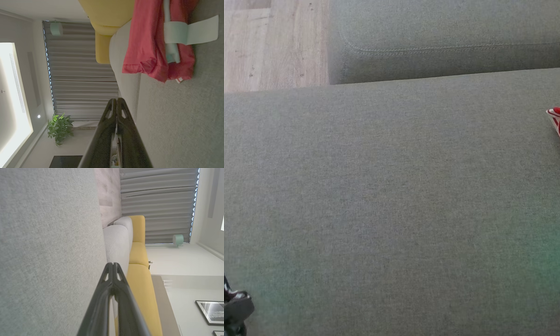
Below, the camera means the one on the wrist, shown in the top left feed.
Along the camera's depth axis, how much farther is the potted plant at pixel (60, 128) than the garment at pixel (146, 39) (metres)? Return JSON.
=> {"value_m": 3.073}
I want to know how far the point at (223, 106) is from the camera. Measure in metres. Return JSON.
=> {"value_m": 0.115}
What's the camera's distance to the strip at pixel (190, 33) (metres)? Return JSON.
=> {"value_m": 0.149}
